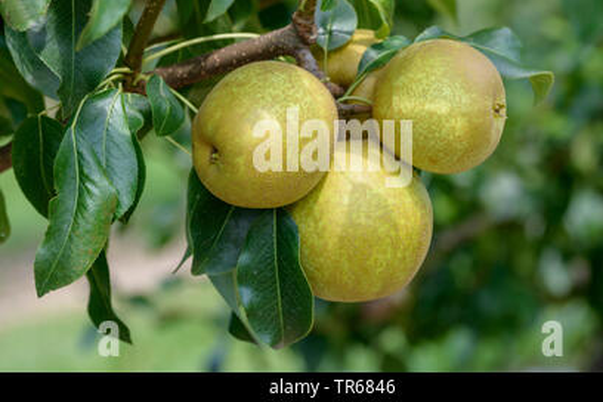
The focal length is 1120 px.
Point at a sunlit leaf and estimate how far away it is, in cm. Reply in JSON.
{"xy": [274, 281], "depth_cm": 52.4}
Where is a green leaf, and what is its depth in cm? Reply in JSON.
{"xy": [74, 215], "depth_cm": 48.3}
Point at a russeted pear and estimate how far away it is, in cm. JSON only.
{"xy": [362, 226], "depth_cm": 51.4}
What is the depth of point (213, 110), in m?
0.505
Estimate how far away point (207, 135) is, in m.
0.504
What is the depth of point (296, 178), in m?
0.501
